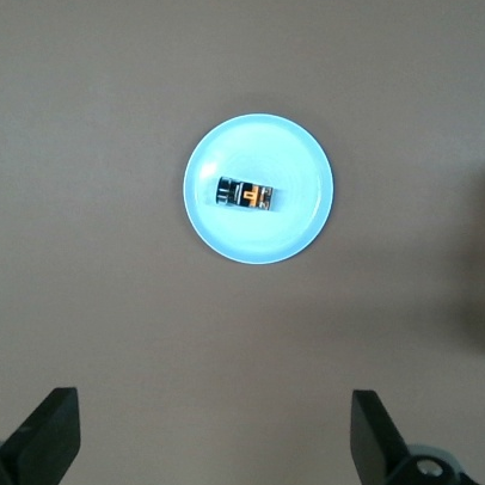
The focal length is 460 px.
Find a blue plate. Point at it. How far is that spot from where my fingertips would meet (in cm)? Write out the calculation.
Where the fingertips would meet: pixel (214, 415), depth ≈ 16.4 cm
Blue plate: pixel (300, 218), depth ≈ 59.0 cm
Ahead = object depth − fingertip depth = 59.0 − 16.4 = 42.6 cm
Right of the fingertips ≈ 8.2 cm
Down from the fingertips ≈ -9.1 cm
Straight-line distance = √(ahead² + right² + down²) = √(42.6² + 8.2² + (-9.1)²) = 44.3 cm
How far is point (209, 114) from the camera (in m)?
0.587
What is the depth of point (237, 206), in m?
0.590
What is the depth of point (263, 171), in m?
0.587
